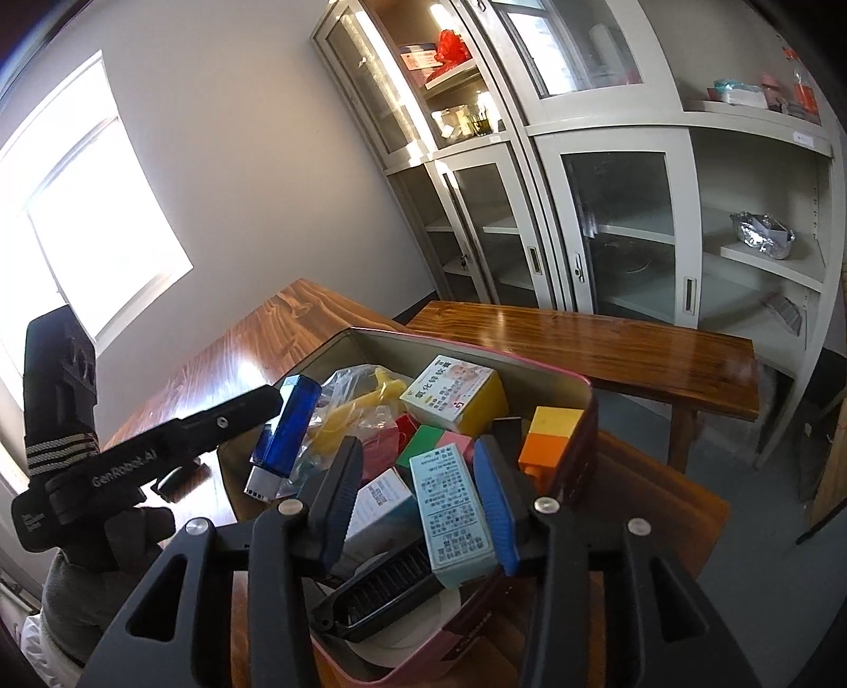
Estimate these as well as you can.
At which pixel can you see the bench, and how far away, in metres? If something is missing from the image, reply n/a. <582, 338>, 0.71 m
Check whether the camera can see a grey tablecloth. No.
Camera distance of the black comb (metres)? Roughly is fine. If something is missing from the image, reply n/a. 0.12 m.
